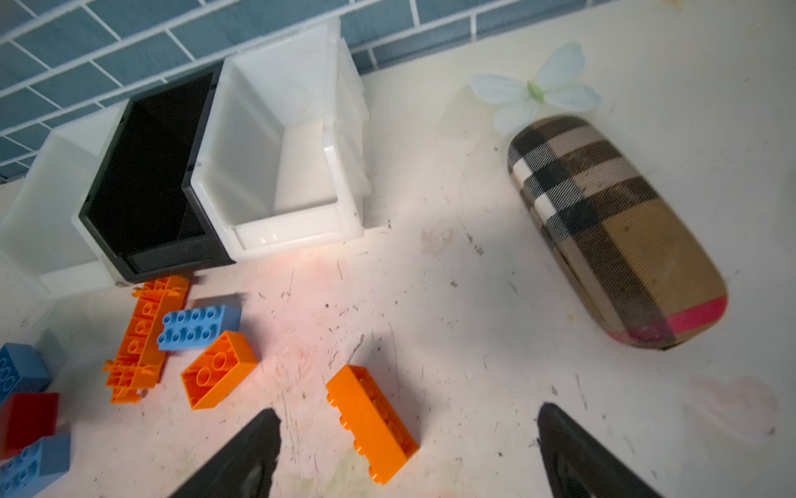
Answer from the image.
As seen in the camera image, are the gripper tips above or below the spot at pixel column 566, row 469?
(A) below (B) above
(B) above
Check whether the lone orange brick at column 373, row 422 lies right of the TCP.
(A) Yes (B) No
(B) No
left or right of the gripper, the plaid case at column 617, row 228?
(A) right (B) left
(A) right
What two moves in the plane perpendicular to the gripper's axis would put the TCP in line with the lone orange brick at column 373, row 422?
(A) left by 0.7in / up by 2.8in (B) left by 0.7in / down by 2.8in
(B) left by 0.7in / down by 2.8in
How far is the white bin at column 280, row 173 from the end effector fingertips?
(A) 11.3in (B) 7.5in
(A) 11.3in
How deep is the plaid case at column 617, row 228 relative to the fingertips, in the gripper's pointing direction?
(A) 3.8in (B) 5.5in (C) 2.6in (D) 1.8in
(A) 3.8in
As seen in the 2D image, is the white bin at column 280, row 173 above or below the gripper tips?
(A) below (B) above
(B) above
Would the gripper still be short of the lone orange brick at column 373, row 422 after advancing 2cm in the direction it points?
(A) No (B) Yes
(B) Yes
